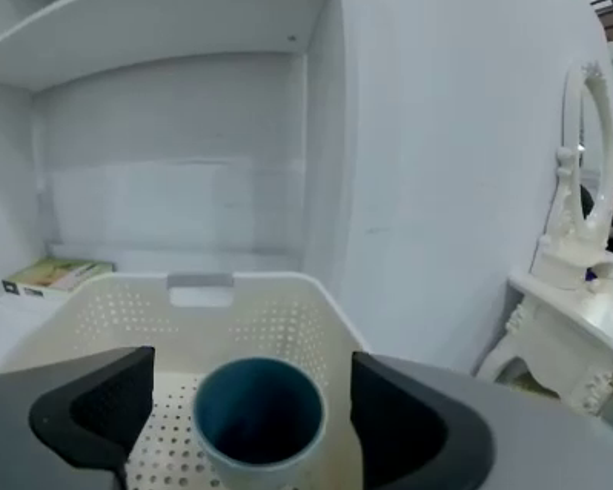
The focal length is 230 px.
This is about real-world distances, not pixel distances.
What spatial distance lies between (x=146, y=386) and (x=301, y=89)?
52.0cm

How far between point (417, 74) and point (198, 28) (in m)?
0.343

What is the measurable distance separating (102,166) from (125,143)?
0.277ft

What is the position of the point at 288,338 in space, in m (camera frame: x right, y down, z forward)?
(-0.020, 0.115, 0.275)

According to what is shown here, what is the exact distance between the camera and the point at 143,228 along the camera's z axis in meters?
0.449

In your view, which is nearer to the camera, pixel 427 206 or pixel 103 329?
pixel 103 329

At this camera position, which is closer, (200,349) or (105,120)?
(200,349)

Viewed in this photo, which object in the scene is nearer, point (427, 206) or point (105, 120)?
point (427, 206)

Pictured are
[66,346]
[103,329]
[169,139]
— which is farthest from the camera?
[169,139]

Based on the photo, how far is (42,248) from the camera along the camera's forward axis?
0.371 metres

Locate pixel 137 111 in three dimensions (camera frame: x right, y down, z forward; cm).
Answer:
(-35.3, -29.7, 37.4)

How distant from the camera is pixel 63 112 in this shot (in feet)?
1.063

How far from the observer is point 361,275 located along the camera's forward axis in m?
0.291

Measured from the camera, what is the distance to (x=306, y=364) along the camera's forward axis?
249mm

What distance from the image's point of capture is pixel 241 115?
0.424m

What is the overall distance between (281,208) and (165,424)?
42.7cm

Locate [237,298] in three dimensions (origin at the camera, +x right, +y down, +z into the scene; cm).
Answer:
(-7.5, 6.1, 24.6)

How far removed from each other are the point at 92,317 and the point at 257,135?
42.5 cm

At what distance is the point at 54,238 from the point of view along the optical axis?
40.6 cm

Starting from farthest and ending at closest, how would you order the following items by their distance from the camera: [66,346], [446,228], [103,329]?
[446,228] > [103,329] > [66,346]

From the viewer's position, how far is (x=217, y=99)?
40.4 cm

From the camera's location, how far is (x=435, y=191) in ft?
1.031

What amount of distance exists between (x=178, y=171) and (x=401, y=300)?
0.487 meters
